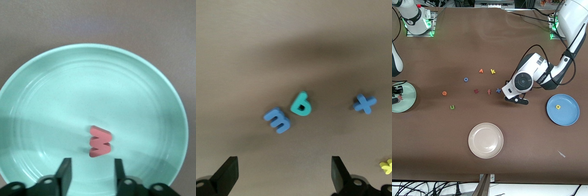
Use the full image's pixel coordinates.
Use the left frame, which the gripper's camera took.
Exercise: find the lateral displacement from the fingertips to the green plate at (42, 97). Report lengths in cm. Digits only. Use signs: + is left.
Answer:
5.3
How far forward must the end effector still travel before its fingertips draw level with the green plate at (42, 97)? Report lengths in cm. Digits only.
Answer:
1.9
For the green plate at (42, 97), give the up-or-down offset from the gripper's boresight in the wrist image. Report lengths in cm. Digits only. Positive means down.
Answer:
-6.7
